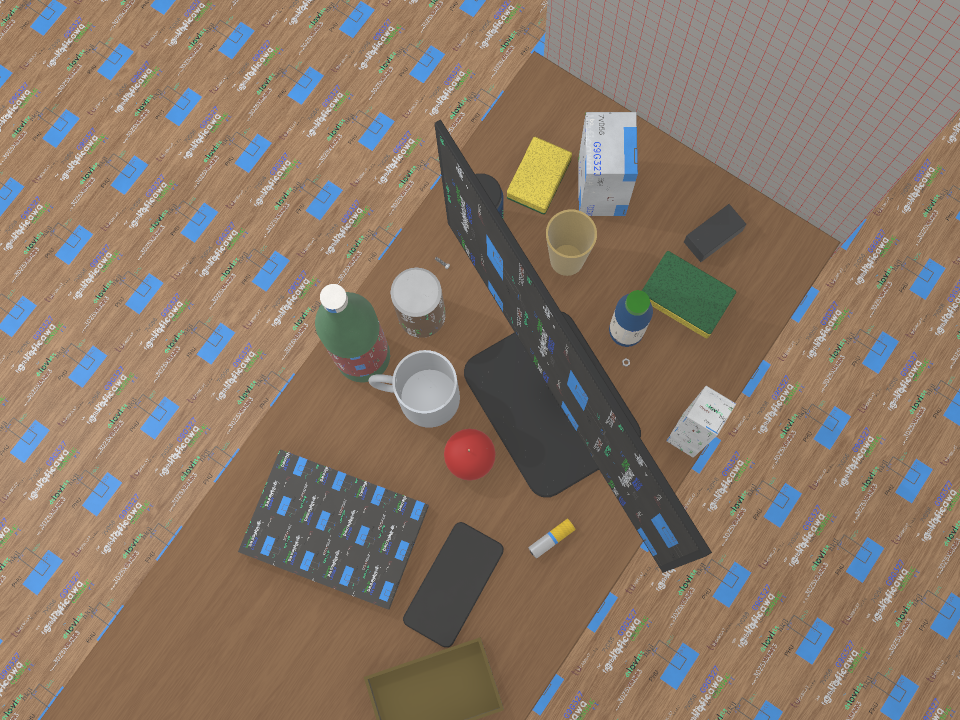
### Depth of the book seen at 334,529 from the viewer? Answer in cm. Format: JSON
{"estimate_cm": 161}

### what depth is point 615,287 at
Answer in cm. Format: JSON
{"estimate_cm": 169}

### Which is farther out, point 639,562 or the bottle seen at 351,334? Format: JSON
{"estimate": "point 639,562"}

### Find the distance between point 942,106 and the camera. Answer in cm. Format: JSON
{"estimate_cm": 136}

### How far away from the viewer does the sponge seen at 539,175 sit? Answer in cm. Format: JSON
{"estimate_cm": 170}

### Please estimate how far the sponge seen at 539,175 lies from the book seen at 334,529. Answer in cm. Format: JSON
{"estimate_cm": 56}

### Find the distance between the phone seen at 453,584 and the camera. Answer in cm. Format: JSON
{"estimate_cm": 160}

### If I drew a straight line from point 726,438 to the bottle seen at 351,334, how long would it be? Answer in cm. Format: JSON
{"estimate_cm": 127}

